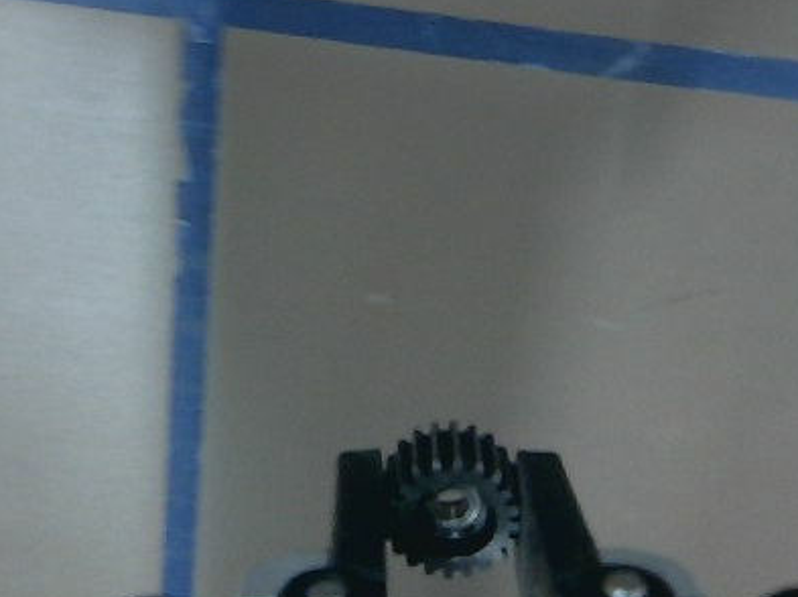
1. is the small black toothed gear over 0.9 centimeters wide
Yes
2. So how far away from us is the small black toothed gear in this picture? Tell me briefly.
In camera coordinates, the small black toothed gear has a depth of 14.3 centimeters.
